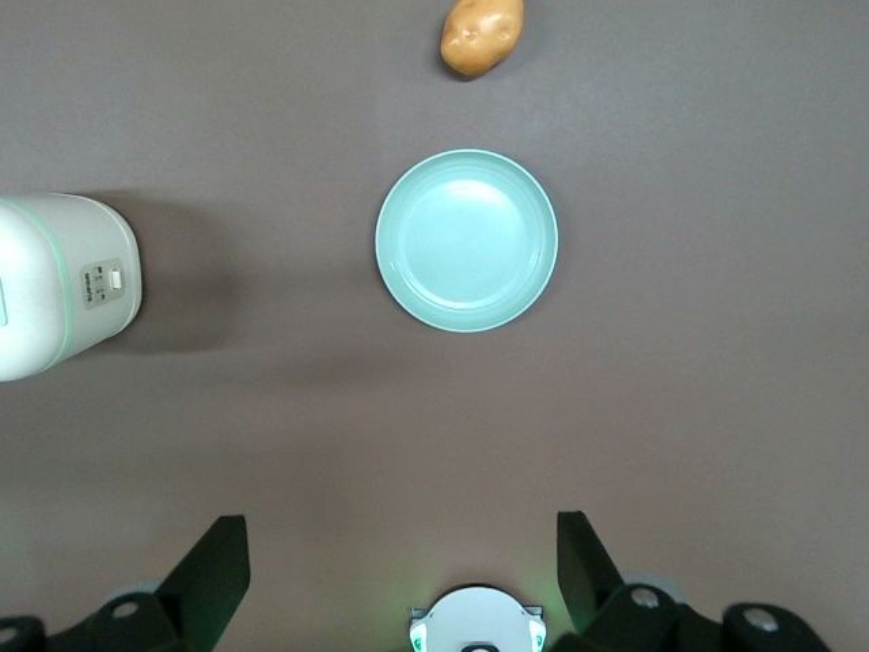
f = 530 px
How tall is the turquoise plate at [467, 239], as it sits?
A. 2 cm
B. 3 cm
A
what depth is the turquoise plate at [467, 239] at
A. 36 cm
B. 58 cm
B
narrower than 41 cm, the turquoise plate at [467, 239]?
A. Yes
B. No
A
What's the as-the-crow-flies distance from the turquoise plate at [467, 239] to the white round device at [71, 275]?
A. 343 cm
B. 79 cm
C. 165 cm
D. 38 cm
D
